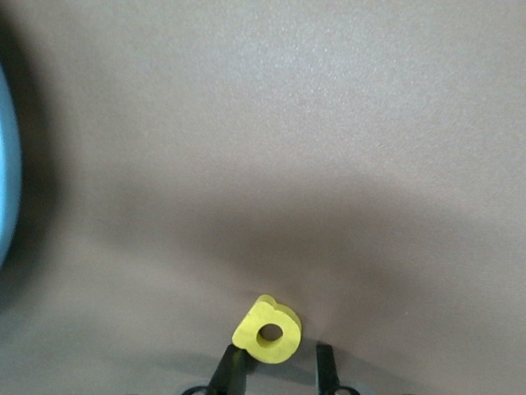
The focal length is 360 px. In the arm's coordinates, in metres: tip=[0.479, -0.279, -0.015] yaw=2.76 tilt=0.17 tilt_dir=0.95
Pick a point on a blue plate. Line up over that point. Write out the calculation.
Blue plate: at (9, 131)
Spot straight below the gripper: (279, 365)
Offset right in the picture: about -0.079 m
Offset up in the picture: about 0.104 m
Picture right, in the arm's axes = (cos(yaw), sin(yaw)) = (cos(2.76), sin(2.76)) = (-0.928, 0.372)
Picture up, in the arm's axes = (-sin(yaw), cos(yaw)) = (-0.372, -0.928)
Move = offset right * picture right + offset up * picture up = -0.079 * (-0.928, 0.372) + 0.104 * (-0.372, -0.928) = (0.035, -0.126) m
Goal = tip + move = (0.479, -0.279) + (0.035, -0.126) = (0.514, -0.405) m
Length of the move = sqrt(0.035^2 + (-0.126)^2) = 0.131 m
Lined up before the move (within 0.02 m)? 0.131 >= 0.02, so no
